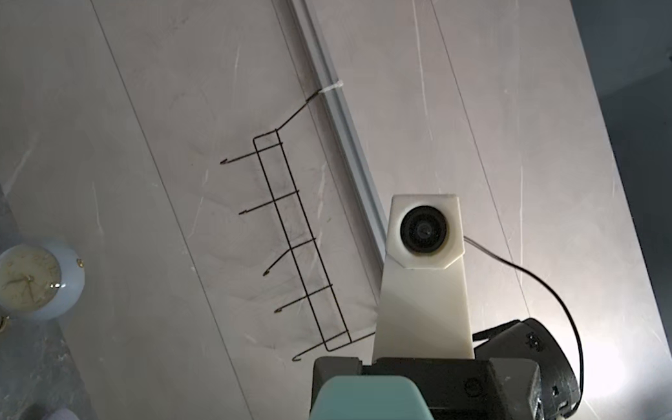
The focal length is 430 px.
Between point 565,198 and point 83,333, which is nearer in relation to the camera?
point 83,333

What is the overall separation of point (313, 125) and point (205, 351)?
37.5 cm

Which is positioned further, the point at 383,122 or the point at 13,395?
the point at 383,122

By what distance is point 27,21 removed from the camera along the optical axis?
0.690 m

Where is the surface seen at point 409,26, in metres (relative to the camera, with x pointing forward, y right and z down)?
(0.726, 0.125, -0.277)

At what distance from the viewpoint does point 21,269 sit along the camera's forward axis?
0.493m

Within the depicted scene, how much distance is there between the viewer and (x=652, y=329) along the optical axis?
29.18 inches

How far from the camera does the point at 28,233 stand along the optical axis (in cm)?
67.6

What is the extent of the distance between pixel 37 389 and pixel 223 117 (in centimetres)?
41.5

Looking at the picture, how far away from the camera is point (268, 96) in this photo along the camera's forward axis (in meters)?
0.711

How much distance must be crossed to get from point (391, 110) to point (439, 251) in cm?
56.5

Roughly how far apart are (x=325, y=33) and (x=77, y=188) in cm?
43.4

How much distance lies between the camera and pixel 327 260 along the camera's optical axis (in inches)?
27.83

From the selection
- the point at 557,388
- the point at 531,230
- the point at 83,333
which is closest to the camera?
the point at 557,388

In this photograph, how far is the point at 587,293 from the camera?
734 millimetres

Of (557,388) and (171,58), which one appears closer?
(557,388)

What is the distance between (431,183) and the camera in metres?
0.718

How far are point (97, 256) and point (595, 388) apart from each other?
0.863 m

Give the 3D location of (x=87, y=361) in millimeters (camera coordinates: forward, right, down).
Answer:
(675, -372, 217)

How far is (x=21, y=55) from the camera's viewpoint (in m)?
0.687

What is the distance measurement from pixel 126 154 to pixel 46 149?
0.358ft

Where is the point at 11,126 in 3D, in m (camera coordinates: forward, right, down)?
(0.682, -0.462, -0.108)

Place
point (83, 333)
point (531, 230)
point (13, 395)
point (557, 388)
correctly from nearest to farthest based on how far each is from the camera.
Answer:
point (557, 388) → point (13, 395) → point (83, 333) → point (531, 230)
